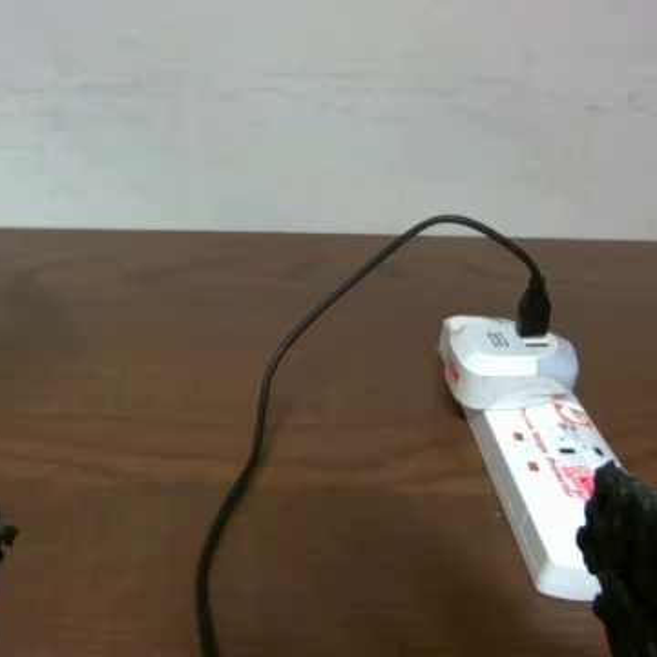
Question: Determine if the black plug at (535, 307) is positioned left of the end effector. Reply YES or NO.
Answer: NO

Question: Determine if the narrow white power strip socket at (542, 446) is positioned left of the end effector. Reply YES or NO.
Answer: NO

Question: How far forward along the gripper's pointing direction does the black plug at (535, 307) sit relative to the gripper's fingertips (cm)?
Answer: It's 23.6 centimeters.

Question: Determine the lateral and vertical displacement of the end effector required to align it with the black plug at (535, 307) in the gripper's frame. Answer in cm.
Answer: To center the black plug at (535, 307) on the tool axis, the gripper moves 14.7 centimeters to the right and 5.7 centimeters down.

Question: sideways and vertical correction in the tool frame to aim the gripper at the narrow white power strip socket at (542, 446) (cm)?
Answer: It's 14.2 centimeters to the right and 11.6 centimeters down in the gripper's frame.

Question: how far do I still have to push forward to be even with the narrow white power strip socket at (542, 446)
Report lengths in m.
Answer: 0.187 meters along the approach axis.

